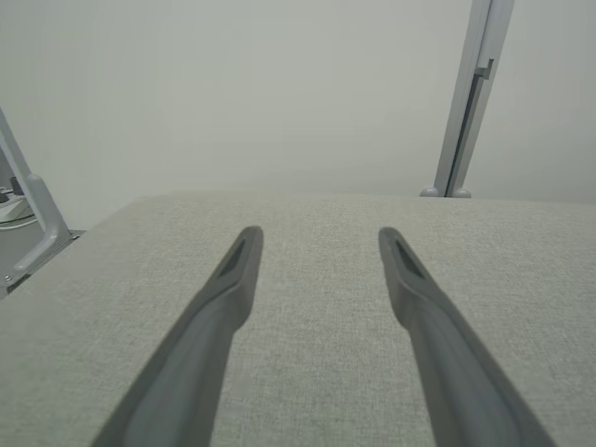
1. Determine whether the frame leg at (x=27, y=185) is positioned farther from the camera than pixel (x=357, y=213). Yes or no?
Yes.
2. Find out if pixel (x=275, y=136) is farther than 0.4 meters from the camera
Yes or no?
Yes.
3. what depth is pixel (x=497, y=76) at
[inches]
20.1 inches from the camera.
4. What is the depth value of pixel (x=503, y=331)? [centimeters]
Depth: 19.4 centimeters.
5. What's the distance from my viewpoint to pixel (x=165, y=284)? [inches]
I'd say 10.5 inches.
